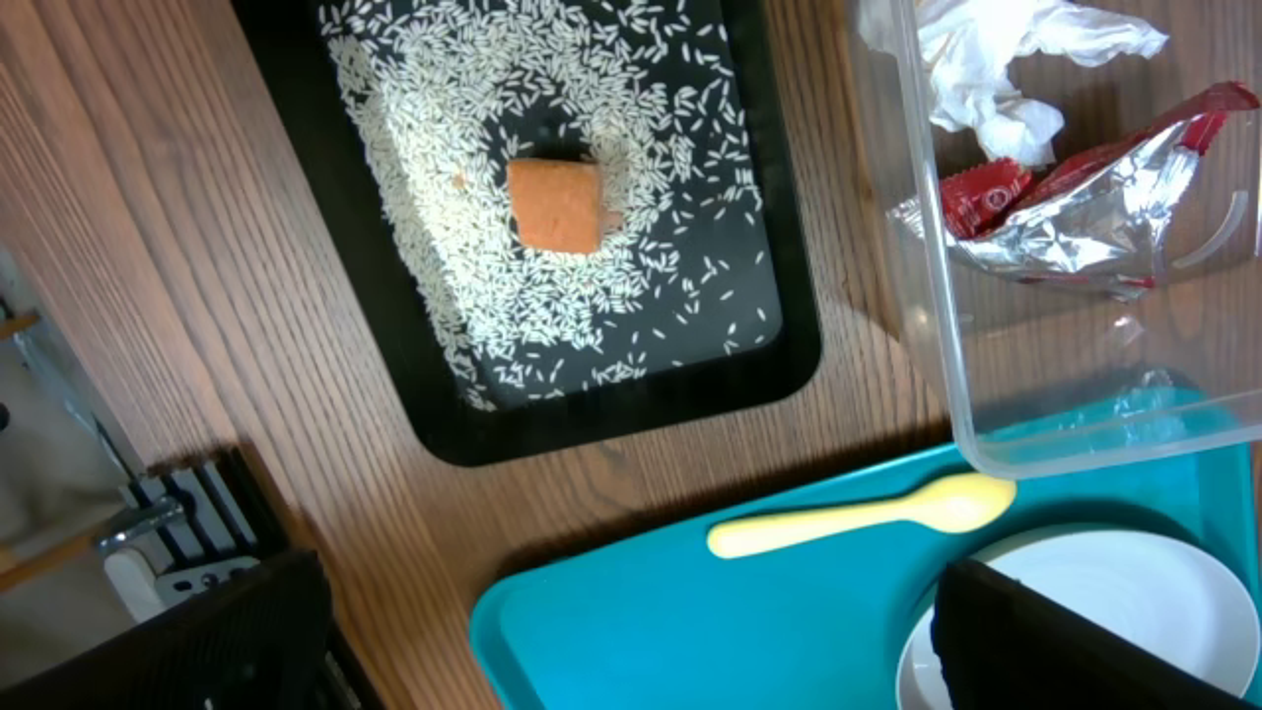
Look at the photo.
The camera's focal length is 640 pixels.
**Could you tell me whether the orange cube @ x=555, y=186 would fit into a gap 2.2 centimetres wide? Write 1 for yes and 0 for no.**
0

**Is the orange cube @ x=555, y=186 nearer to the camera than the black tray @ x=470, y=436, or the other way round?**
The orange cube, by the look of it.

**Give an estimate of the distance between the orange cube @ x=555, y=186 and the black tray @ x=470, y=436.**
About 13 centimetres, straight-line.

